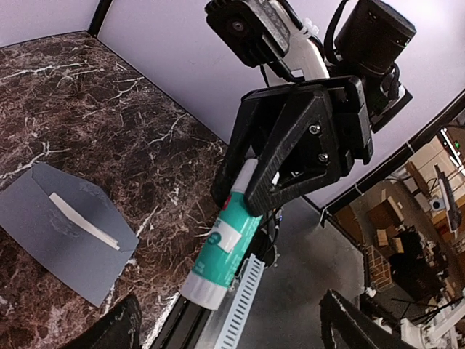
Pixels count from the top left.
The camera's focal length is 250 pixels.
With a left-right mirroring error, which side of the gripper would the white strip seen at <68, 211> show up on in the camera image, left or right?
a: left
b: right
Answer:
b
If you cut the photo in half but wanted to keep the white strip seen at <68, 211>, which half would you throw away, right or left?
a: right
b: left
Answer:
a
